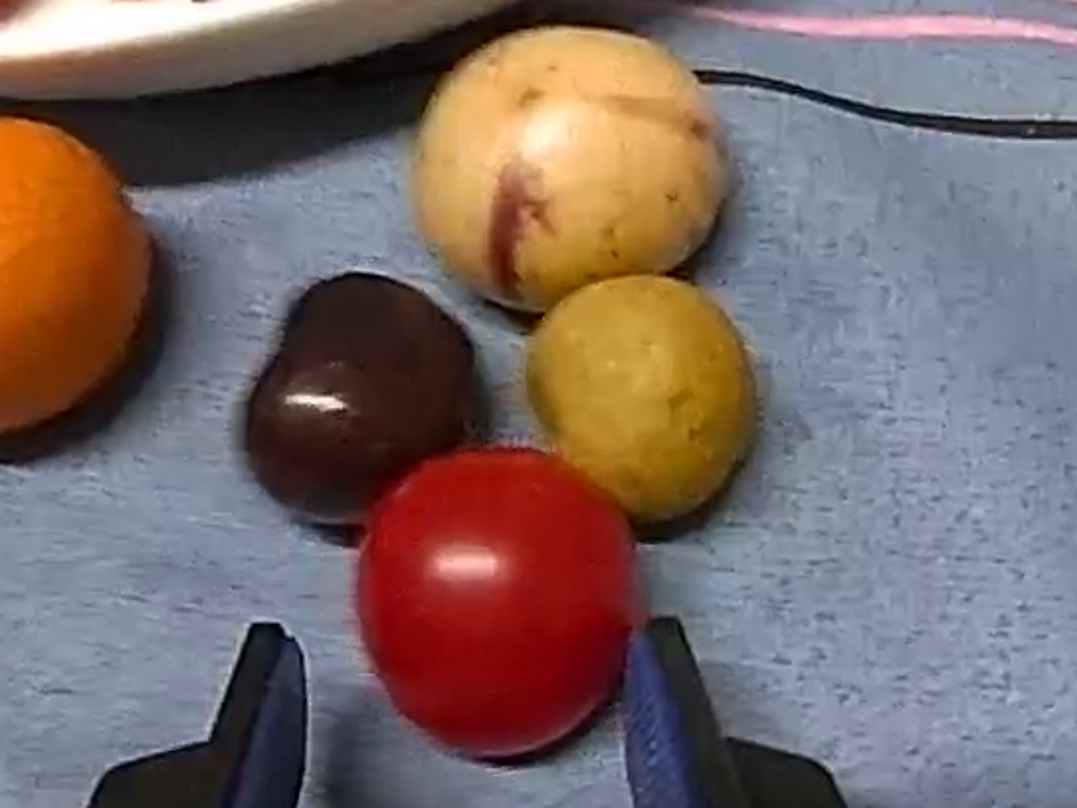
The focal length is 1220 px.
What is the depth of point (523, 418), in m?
0.154
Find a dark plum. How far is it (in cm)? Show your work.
Location: (363, 397)
Edges: (250, 468), (456, 321)
Size in the image = √((456 - 250)² + (468 - 321)²) = 253 px
Actual size ≈ 3.0 cm
Distance = focal length · actual size / size in the image = 1220 · 3.0 / 253 = 14.5 cm
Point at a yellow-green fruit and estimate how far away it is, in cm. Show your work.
Location: (640, 397)
Edges: (550, 304), (740, 469)
Size in the image = √((740 - 550)² + (469 - 304)²) = 252 px
Actual size ≈ 2.9 cm
Distance = focal length · actual size / size in the image = 1220 · 2.9 / 252 = 14.0 cm
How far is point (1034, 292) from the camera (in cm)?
14.8
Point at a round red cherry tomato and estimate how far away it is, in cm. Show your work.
Location: (497, 599)
Edges: (480, 447), (515, 760)
Size in the image = √((515 - 480)² + (760 - 447)²) = 315 px
Actual size ≈ 3.2 cm
Distance = focal length · actual size / size in the image = 1220 · 3.2 / 315 = 12.4 cm
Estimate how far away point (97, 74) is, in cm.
17.0
